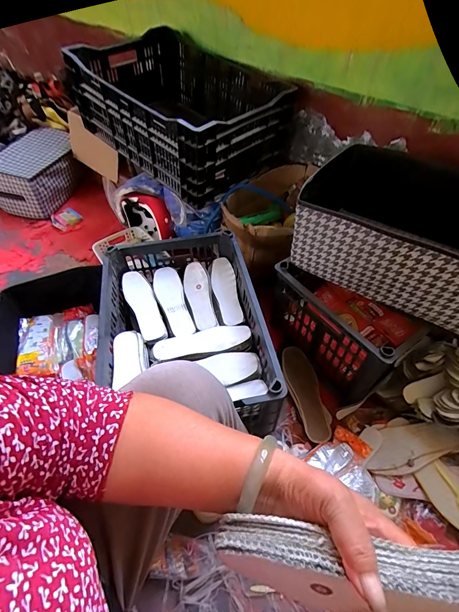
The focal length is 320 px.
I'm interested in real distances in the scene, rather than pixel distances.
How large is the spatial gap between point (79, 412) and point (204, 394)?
139 millimetres

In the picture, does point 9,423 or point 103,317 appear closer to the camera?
point 9,423

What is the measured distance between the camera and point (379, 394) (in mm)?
777

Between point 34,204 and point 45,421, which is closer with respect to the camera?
point 45,421

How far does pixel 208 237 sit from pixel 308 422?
55.1 cm

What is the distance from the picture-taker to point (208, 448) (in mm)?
287

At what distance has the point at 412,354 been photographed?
2.479 feet

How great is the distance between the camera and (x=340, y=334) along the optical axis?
72.1 cm

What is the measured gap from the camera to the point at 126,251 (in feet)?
2.727

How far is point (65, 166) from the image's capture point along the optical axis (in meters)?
1.418

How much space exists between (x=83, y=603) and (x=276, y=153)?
1089 millimetres

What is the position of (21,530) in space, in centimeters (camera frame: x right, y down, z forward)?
(-13.7, 14.7, 20.9)

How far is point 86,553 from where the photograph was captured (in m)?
0.248

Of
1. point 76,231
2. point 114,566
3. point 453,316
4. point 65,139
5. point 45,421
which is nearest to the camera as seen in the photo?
point 45,421

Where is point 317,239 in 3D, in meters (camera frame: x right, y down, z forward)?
(0.188, -0.141, 0.678)

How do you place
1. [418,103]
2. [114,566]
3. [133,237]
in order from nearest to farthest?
[114,566] → [418,103] → [133,237]

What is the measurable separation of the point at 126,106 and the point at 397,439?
107.6cm

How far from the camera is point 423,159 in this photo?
0.798 m

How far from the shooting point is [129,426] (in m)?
0.296

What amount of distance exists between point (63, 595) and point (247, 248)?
0.823 metres

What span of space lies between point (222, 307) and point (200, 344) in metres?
0.133

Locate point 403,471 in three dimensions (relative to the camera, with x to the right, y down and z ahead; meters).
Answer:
(0.381, 0.362, 0.695)

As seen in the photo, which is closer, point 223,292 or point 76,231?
point 223,292
